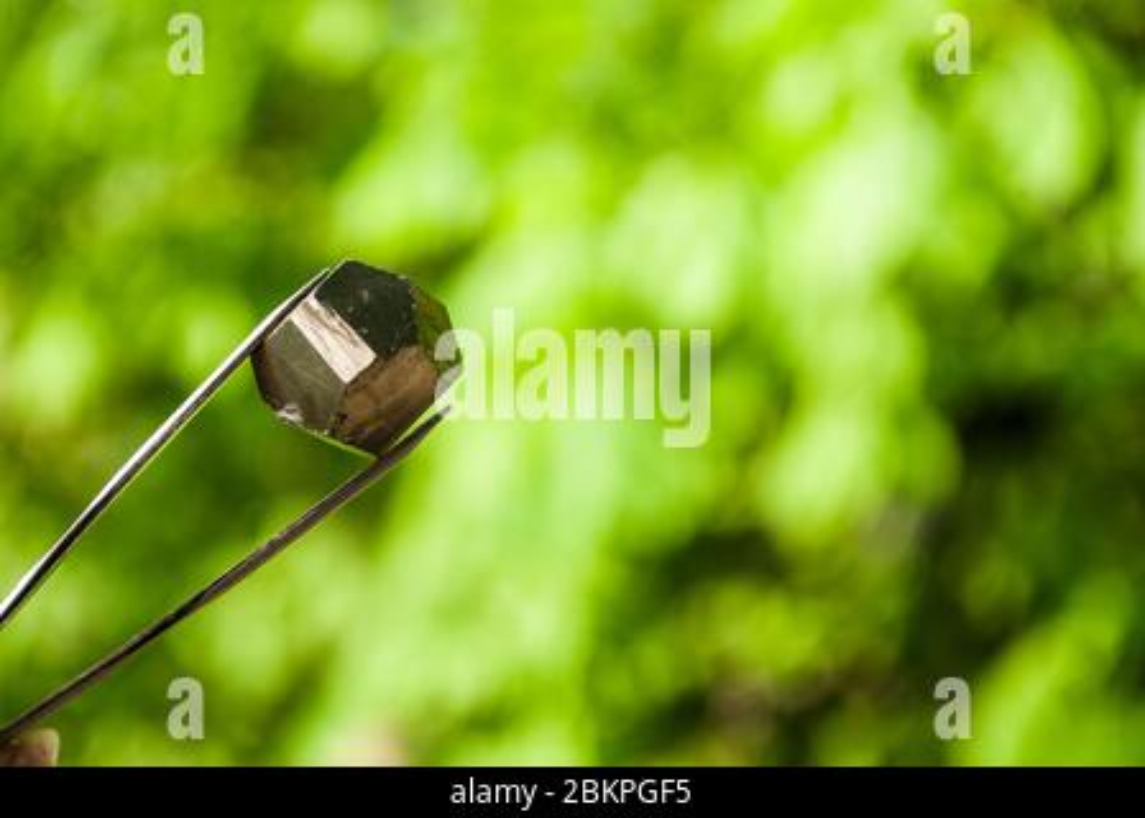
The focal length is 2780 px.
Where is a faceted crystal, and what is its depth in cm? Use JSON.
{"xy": [356, 359], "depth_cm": 21.3}
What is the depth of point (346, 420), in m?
0.215
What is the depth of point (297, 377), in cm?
21.5
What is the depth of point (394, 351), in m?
0.213
